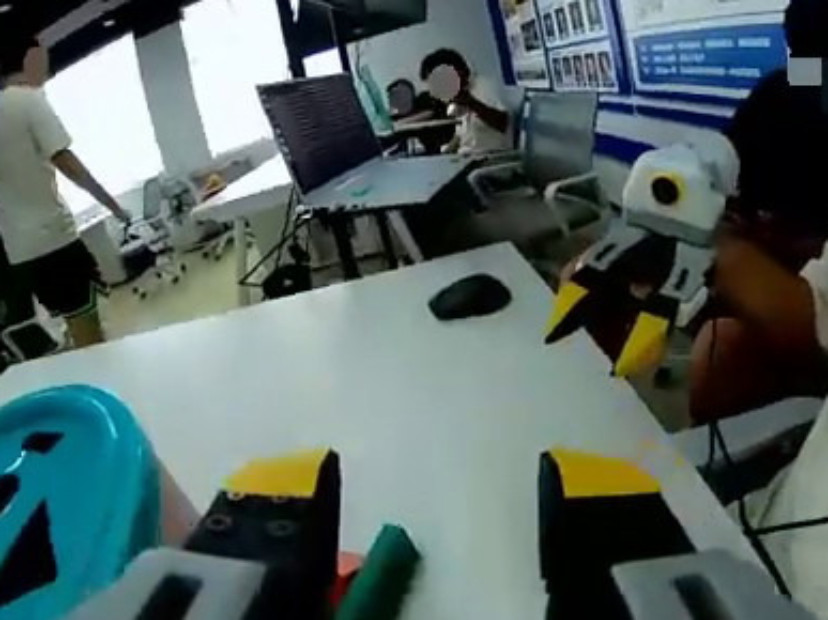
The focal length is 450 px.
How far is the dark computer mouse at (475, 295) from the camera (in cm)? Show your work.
Actual size ≈ 9.8 cm
Edges: (430, 303), (508, 290)
Size in the image = √((508 − 430)² + (303 − 290)²) = 79 px
Depth = focal length × actual size ÷ size in the image = 450 × 9.8 ÷ 79 = 55.8 cm
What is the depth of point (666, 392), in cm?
122.5
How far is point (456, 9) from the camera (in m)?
3.995
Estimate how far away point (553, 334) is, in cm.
29.1
